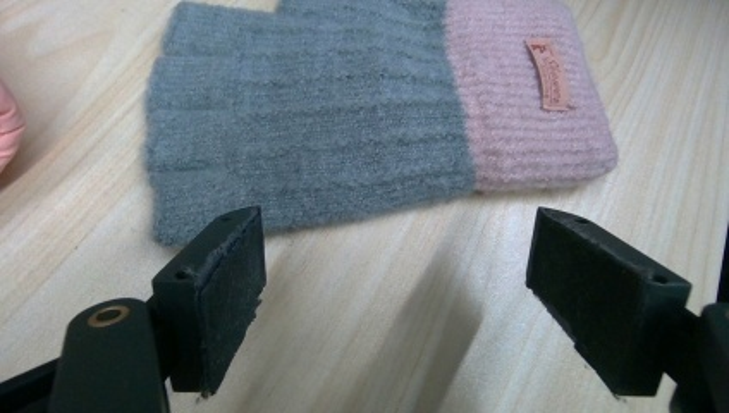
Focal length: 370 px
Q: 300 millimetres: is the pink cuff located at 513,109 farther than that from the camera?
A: nope
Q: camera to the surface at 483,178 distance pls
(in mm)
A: about 127 millimetres
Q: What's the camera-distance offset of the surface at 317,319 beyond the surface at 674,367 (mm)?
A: about 48 millimetres
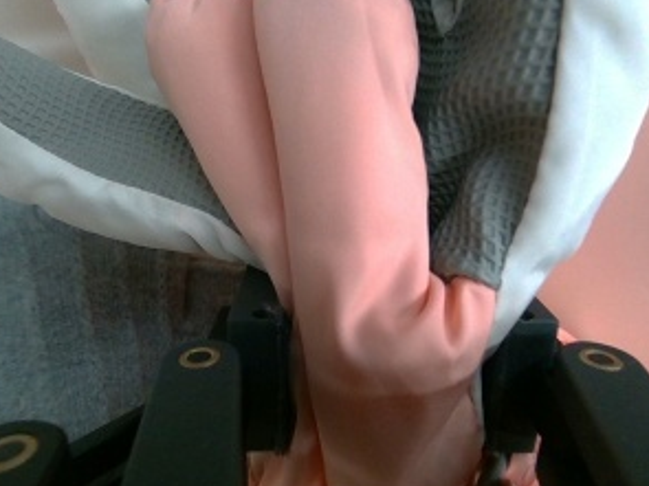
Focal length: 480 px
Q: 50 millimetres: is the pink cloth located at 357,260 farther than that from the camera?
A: yep
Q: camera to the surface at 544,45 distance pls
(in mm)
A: about 69 millimetres
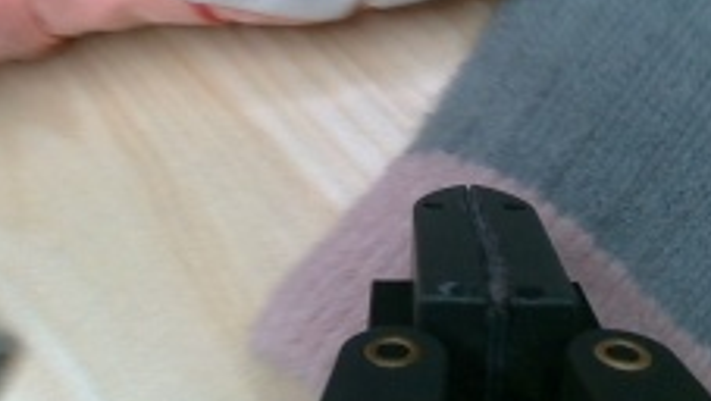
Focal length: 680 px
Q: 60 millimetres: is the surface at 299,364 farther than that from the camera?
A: yep
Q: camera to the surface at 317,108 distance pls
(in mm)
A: about 161 millimetres
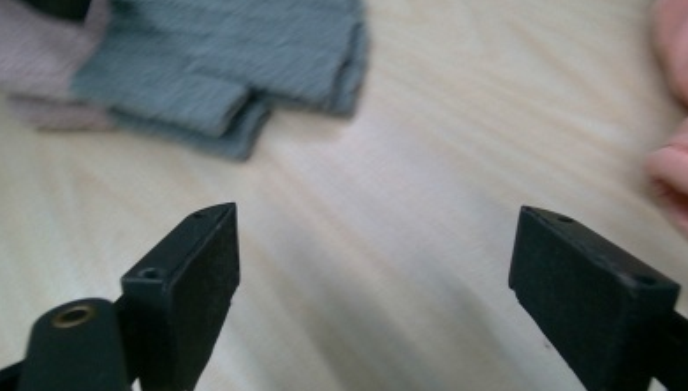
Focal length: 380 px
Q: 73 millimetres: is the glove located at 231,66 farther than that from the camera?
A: yep
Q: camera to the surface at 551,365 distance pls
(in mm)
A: about 113 millimetres
